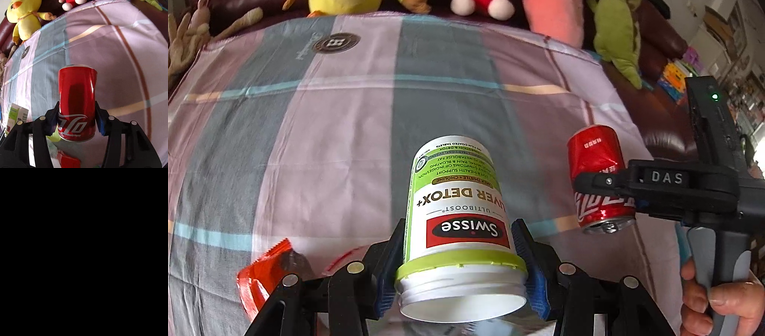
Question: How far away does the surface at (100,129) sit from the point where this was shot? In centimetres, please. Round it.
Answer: 7cm

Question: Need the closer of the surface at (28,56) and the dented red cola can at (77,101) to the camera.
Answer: the dented red cola can at (77,101)

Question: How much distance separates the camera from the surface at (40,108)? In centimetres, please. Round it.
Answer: 18cm

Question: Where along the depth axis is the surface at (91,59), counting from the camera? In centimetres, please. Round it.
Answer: 17cm

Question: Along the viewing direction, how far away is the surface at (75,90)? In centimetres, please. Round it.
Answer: 8cm

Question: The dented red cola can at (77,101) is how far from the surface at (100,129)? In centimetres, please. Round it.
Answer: 4cm

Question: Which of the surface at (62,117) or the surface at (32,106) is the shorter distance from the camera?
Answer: the surface at (62,117)

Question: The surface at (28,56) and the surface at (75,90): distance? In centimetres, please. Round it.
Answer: 33cm

